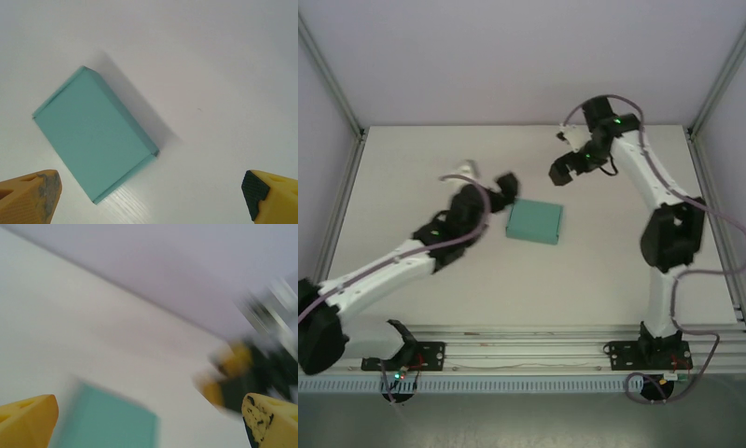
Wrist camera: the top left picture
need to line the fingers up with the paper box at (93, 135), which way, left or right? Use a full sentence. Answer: Relative to my fingers, the paper box at (93, 135) is on my left.
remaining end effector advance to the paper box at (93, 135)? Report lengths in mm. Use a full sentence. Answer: The gripper's remaining advance to be level with the paper box at (93, 135) is 122 millimeters.
